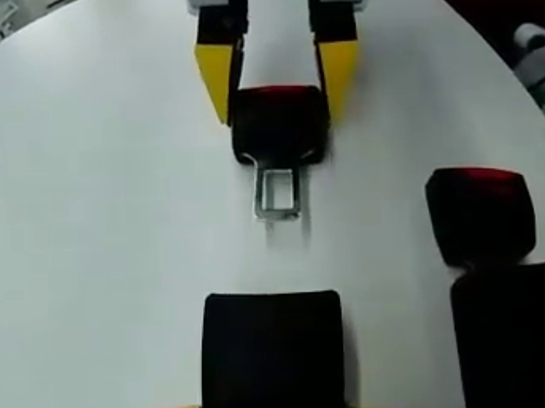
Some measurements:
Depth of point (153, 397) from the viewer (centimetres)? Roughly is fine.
Approx. 12 cm.
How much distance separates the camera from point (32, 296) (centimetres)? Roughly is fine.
Approx. 15 cm.
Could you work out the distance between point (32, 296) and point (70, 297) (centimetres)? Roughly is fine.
Approx. 3 cm.
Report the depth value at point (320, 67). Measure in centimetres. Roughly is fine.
Approx. 17 cm.
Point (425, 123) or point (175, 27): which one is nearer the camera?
Point (425, 123).
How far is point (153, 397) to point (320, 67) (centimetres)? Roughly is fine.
Approx. 18 cm.
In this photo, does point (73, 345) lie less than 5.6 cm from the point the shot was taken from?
No.
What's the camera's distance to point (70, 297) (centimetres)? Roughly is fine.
Approx. 15 cm.
